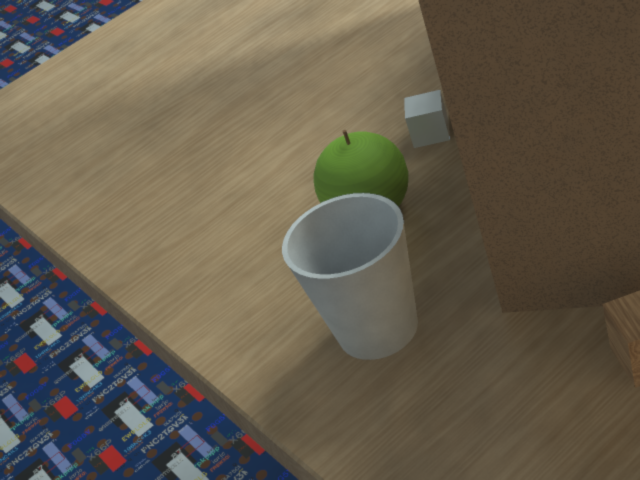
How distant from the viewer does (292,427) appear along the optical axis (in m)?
0.571

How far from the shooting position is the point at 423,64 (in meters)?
0.815

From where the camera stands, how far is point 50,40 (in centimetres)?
325.4

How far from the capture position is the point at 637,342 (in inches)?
19.77

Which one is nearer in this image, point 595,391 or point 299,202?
point 595,391

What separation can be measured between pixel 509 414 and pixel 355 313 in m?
0.097

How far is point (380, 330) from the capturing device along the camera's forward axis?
1.877 feet

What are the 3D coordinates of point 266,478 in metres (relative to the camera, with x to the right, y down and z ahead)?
(-0.086, 0.384, 1.669)

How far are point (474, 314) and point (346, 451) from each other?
11.2 centimetres

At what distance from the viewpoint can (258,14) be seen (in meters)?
0.970

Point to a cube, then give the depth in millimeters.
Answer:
(426, 119), 718 millimeters

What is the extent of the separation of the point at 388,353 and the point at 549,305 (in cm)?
9.4

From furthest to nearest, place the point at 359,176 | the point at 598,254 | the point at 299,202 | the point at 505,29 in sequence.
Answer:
the point at 299,202
the point at 359,176
the point at 598,254
the point at 505,29

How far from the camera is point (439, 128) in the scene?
0.722m

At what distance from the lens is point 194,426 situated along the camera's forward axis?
1804 mm

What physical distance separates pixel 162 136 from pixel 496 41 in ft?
1.431

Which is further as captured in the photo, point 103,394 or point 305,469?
point 103,394

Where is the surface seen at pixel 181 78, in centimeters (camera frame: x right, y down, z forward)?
(-12.3, -14.3, 92.0)
